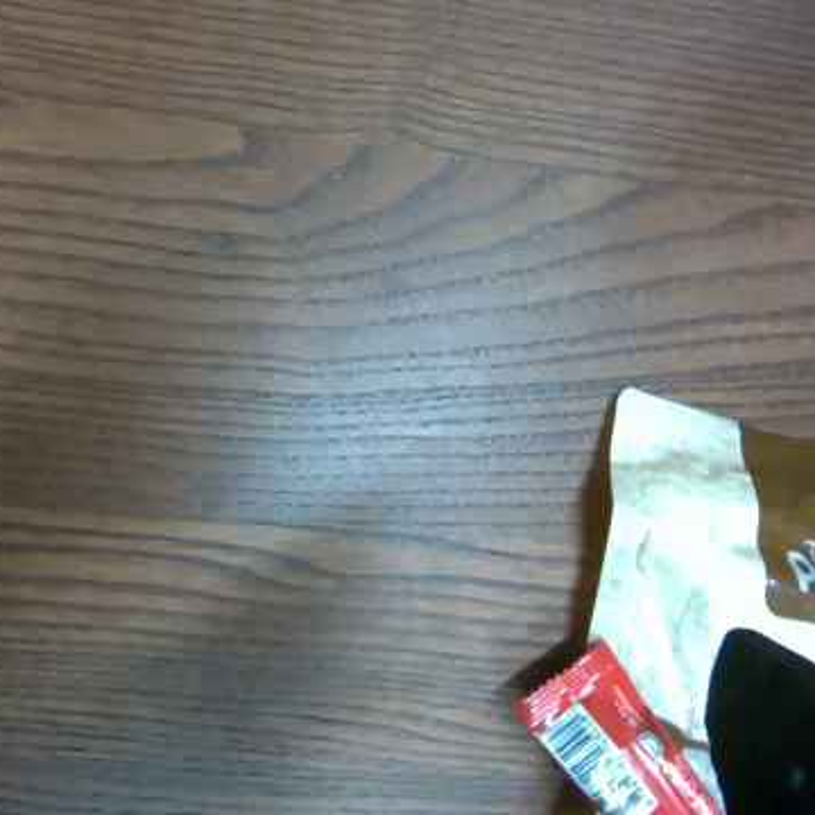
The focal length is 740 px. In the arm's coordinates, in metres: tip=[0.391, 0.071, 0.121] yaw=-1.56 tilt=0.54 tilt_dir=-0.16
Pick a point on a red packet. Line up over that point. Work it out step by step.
Red packet: at (589, 716)
Going straight down, the gripper lands at: (264, 554)
Offset right in the image ≈ 0.095 m
Offset up in the image ≈ -0.045 m
Image right, in the arm's axes = (cos(yaw), sin(yaw)) = (cos(-1.56), sin(-1.56)) = (0.011, -1.000)
Image up, in the arm's axes = (-sin(yaw), cos(yaw)) = (1.000, 0.011)
Move = offset right * image right + offset up * image up = 0.095 * (0.011, -1.000) + (-0.045) * (1.000, 0.011) = (-0.044, -0.095) m
New position = tip + move = (0.391, 0.071) + (-0.044, -0.095) = (0.347, -0.024) m
Distance to move = sqrt((-0.044)^2 + (-0.095)^2) = 0.105 m
Lined up already (within 0.02 m)? 0.105 >= 0.02, so no
